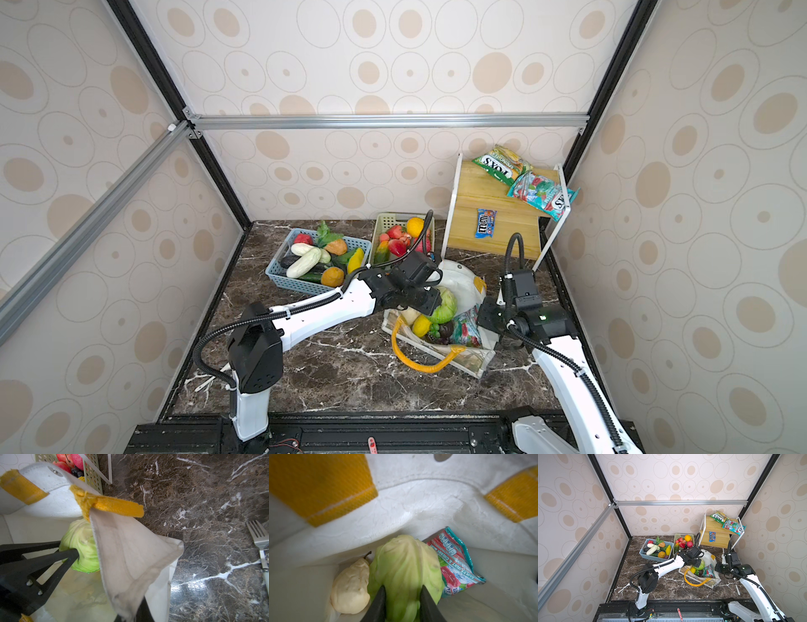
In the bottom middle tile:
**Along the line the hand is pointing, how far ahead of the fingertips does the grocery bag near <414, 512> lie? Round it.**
roughly 4cm

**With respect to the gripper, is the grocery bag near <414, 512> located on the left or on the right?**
right

